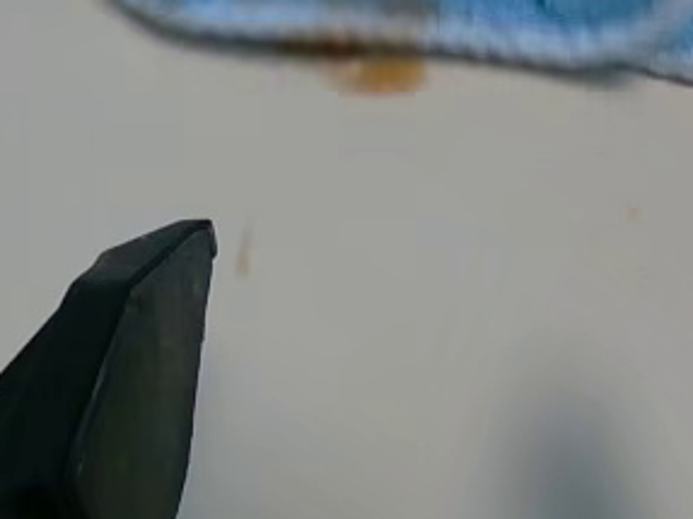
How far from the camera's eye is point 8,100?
0.251 metres

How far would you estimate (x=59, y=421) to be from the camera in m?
0.083

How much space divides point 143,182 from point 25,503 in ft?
0.544

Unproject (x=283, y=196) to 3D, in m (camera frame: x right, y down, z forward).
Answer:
(-0.015, -0.016, 0.237)

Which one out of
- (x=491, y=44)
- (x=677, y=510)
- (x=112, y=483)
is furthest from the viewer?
(x=491, y=44)

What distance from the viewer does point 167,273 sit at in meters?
0.107

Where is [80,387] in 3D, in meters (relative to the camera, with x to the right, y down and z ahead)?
(-0.023, 0.011, 0.086)

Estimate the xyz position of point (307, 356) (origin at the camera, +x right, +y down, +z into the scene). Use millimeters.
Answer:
(-8, 21, 212)

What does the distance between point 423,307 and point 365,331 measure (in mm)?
15

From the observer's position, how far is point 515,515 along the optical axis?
193 millimetres

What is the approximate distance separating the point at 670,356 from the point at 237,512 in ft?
0.336

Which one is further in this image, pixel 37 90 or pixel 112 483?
pixel 37 90

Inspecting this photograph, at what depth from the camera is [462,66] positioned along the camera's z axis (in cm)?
27.0

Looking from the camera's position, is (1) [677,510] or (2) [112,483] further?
(1) [677,510]

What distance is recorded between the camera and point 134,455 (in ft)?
0.311

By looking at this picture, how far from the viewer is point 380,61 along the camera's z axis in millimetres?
269

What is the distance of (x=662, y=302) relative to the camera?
8.85 inches

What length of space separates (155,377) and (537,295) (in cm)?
13.8

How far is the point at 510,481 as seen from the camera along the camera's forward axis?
197mm

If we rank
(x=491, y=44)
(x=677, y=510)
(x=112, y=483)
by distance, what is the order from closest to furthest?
(x=112, y=483)
(x=677, y=510)
(x=491, y=44)

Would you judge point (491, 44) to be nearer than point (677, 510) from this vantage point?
No

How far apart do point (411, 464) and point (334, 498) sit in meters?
0.017

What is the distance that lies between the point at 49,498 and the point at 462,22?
0.697ft
